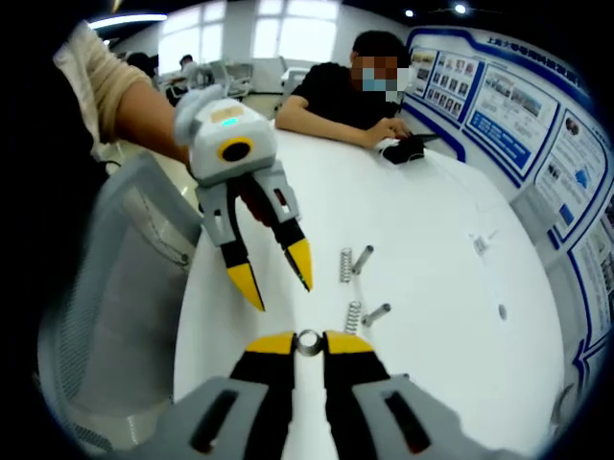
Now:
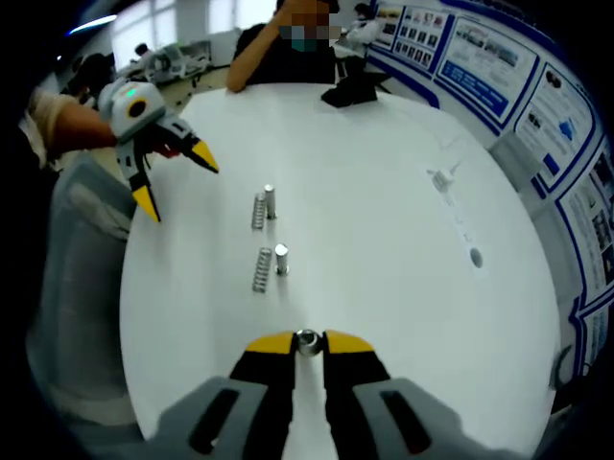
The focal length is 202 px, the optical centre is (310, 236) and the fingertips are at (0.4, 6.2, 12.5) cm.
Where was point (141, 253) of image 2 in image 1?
[203, 287]
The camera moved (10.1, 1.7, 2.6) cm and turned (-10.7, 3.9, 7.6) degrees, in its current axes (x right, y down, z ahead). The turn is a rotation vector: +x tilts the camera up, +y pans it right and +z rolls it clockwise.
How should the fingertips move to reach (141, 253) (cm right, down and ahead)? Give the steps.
Same point in image 1: (203, 287)
Lens distortion: too large to triangulate
Depth by eye: about 21.5 cm
Right of the camera: about -24.3 cm
Down from the camera: about 2.4 cm
Offset = (right, down, depth) - fingertips = (-24.3, 2.4, 21.5) - (0.4, 6.2, 12.5) = (-24.7, -3.8, 9.0) cm
Between the fingers? no
